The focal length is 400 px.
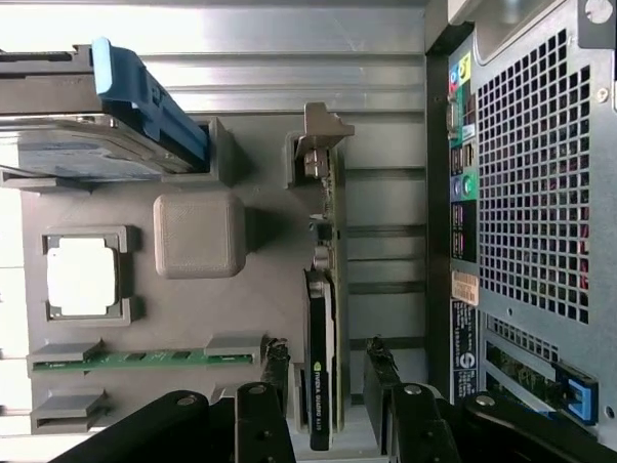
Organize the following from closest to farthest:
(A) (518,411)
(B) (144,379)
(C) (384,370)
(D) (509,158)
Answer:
(A) (518,411)
(C) (384,370)
(D) (509,158)
(B) (144,379)

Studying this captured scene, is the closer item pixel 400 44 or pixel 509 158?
pixel 509 158

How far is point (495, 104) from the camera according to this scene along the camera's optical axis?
20.5cm

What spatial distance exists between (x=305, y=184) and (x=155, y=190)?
0.331 feet

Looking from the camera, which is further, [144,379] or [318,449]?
[144,379]

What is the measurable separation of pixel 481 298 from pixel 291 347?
0.420 feet

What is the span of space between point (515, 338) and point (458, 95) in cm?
14.5

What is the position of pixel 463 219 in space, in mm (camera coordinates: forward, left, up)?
(247, -95, 7)

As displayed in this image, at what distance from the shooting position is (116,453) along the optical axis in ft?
0.25

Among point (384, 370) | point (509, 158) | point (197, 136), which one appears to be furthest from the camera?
point (197, 136)

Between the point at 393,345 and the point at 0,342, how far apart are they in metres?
0.28

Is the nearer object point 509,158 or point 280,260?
point 509,158

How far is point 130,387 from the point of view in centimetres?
27.3

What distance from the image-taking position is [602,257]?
0.440ft

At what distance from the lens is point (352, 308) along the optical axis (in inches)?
11.13

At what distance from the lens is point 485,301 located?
0.719 ft

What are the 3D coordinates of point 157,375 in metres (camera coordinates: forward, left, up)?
(0.273, 0.103, -0.098)

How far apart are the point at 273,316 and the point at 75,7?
250 millimetres

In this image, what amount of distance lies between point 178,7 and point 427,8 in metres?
0.17

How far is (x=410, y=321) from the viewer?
283 millimetres

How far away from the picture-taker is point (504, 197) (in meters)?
0.20

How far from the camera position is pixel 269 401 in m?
0.10

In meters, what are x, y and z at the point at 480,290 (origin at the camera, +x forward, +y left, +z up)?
(0.224, -0.096, -0.033)
